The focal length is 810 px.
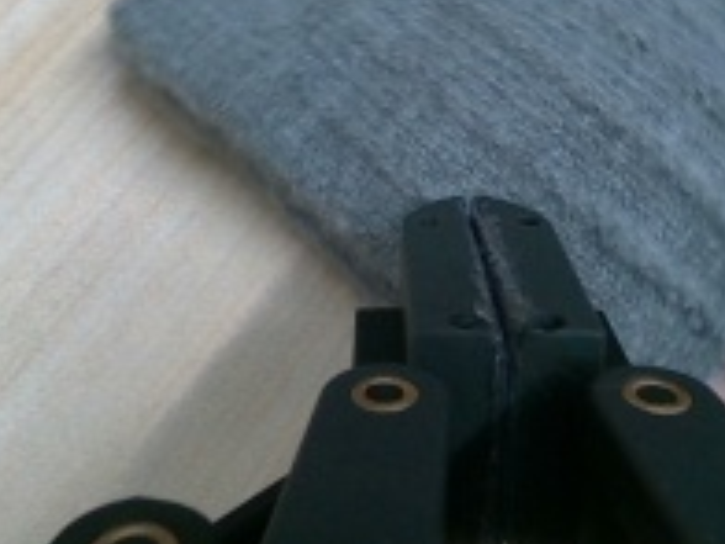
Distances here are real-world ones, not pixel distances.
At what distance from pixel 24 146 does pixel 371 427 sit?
86 millimetres

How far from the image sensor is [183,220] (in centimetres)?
12.6

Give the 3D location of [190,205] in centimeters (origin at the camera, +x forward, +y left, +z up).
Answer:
(12.7, 2.7, 1.1)

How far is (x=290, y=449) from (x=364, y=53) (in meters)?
0.058

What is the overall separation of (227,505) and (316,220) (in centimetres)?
4.1

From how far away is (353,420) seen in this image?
0.069 meters

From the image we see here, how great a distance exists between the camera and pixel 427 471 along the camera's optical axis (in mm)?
62

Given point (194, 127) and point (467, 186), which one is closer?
point (467, 186)

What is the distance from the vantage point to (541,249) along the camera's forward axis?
0.296 ft

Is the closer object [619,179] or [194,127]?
[619,179]

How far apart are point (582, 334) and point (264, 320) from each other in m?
0.058

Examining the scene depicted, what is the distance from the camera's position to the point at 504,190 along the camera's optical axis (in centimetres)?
10.8

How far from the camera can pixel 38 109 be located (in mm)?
129

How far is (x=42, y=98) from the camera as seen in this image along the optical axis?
0.426ft

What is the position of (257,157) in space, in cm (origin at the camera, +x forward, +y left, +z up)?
(11.9, 1.6, 1.7)

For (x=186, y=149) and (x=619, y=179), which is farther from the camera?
(x=186, y=149)

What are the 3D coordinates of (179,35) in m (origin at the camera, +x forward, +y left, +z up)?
(0.120, 0.028, 0.036)

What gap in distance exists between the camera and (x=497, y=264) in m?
0.088

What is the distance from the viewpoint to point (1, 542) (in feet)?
0.359

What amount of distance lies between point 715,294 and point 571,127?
0.098ft

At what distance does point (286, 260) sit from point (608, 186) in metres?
0.050
